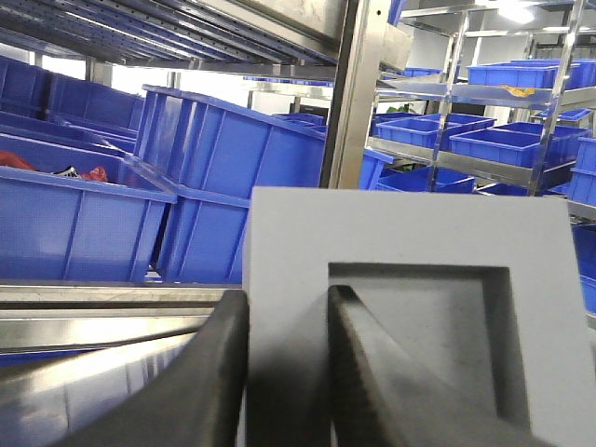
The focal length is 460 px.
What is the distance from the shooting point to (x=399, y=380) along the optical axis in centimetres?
7.7

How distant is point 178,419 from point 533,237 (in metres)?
0.098

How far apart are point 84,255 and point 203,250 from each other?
19.9 centimetres

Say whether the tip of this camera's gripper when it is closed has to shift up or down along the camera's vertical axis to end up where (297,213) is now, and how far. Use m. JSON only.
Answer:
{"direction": "up", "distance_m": 0.027}

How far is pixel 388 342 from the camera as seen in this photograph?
0.297 feet

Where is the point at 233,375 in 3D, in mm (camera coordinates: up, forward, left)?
(-34, 90, 11)

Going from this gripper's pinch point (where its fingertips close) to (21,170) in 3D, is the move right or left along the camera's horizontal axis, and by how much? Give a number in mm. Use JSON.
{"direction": "left", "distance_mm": 364}

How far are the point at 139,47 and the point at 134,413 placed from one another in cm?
171.3

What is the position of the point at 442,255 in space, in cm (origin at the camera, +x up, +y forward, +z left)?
(-1.3, 11.7, -3.9)

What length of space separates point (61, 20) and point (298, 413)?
1.528 m

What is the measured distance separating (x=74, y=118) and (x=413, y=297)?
2070mm

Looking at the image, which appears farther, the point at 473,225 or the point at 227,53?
the point at 227,53

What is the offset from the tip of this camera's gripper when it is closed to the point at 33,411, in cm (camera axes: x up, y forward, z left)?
(-20.5, 40.2, 28.9)

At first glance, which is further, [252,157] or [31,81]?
[31,81]

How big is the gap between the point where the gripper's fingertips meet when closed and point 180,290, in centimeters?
68.3

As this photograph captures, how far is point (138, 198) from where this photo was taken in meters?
0.736

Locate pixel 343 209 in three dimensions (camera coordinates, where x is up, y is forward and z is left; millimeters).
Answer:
(-2, 116, -13)

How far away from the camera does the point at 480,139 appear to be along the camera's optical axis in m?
2.947

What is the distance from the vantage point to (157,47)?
1.466m

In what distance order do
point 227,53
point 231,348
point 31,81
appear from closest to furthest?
point 231,348
point 227,53
point 31,81

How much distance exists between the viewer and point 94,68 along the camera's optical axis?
7.774ft

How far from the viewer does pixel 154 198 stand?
2.423 ft

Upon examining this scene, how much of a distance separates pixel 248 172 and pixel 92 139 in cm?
57.5

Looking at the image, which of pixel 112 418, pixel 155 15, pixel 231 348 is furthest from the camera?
pixel 155 15

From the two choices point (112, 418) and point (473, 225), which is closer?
point (112, 418)

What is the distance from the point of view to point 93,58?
91.02 inches

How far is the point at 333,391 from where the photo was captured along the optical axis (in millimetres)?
112
